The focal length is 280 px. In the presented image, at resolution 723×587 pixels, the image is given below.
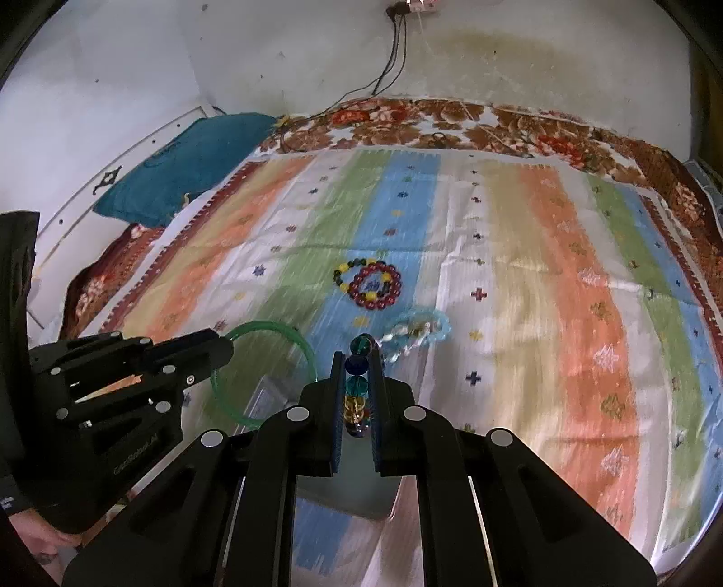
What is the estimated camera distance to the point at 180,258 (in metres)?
0.505

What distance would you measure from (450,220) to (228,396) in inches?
16.57

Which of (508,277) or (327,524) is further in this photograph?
(508,277)

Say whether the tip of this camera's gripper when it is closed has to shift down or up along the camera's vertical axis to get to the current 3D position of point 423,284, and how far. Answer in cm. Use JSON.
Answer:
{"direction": "up", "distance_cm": 5.0}

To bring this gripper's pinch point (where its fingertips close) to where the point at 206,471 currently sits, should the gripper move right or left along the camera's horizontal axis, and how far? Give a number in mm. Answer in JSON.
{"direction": "left", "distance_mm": 40}

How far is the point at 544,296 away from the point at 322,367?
0.975 feet

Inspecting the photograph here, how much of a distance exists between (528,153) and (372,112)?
539 mm

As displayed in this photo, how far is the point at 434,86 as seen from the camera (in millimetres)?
714

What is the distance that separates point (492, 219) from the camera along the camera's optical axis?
42.4 centimetres

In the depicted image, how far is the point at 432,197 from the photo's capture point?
490 mm

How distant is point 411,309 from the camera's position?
33.9 centimetres

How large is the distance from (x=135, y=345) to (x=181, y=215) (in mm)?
667

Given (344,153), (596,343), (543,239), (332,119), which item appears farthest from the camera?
(332,119)

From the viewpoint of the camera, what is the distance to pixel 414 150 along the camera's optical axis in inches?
25.53

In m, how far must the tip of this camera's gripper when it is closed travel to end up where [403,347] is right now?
0.185

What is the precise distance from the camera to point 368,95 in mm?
803

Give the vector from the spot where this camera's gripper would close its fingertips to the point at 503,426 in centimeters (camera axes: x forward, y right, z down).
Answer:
(9.5, 13.8, 9.2)

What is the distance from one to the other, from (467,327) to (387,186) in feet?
1.168

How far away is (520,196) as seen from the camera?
0.466m

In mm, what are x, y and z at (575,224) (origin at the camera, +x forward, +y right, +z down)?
(399, 408, -135)

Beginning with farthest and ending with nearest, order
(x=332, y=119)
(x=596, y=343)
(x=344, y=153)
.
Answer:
(x=332, y=119), (x=344, y=153), (x=596, y=343)

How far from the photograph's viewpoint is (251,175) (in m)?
0.722

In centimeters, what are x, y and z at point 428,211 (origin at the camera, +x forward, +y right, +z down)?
(46.4, 11.9, -14.8)

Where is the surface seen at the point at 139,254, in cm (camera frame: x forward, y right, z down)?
(55.6, -58.2, -10.7)

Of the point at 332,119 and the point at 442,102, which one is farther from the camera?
the point at 332,119

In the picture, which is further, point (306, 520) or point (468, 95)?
point (468, 95)

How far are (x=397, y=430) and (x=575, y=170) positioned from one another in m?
0.780
